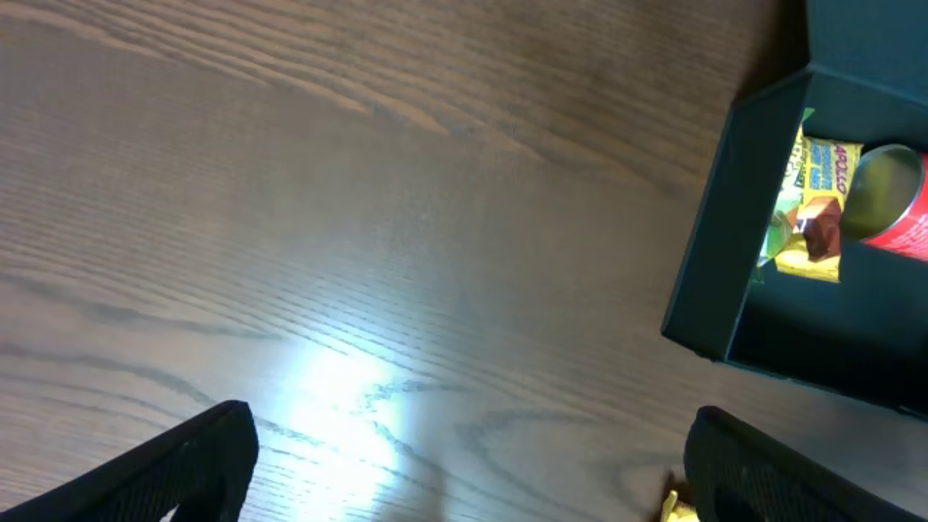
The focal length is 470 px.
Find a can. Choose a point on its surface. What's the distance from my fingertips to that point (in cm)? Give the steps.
Where the fingertips would meet: pixel (462, 428), depth: about 9.5 cm
Can: pixel (885, 218), depth: about 30.2 cm
Forward = object depth - fingertip depth = 30.2 - 9.5 = 20.7 cm
Right of the fingertips: about 27.2 cm
Down from the fingertips: about -6.2 cm
Distance = sqrt(forward^2 + right^2 + down^2) = sqrt(20.7^2 + 27.2^2 + (-6.2)^2) = 34.7 cm
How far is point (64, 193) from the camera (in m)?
0.352
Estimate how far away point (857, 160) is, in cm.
33.1
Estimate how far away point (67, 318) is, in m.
0.357
